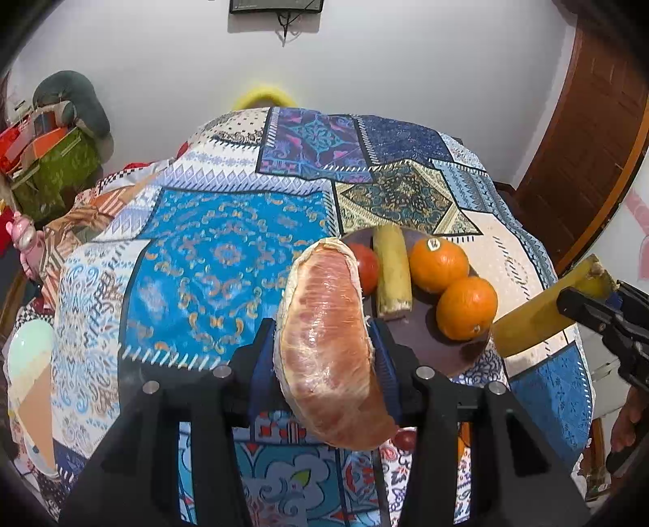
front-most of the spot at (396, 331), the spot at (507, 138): The spot at (396, 331)
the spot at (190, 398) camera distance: 6.4 cm
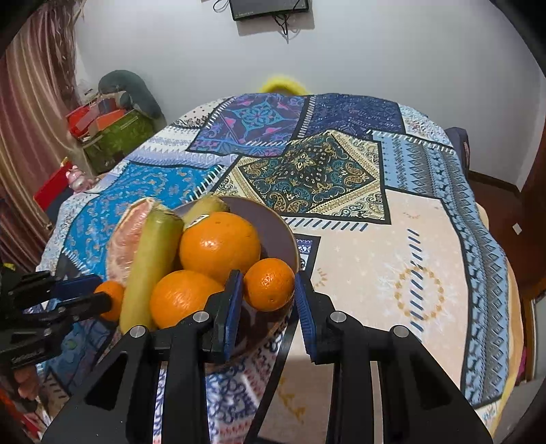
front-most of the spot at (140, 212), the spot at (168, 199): The spot at (140, 212)
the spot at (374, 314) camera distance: 14.5 cm
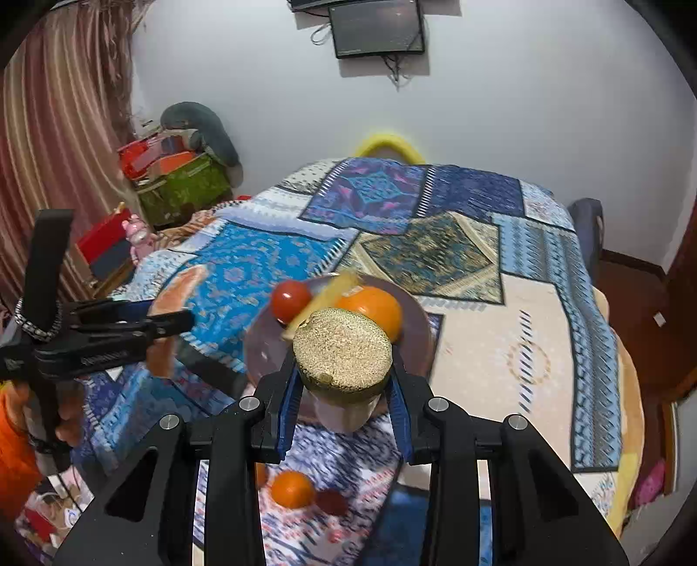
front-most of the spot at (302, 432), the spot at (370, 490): The spot at (370, 490)
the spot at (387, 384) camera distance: 10.0 cm
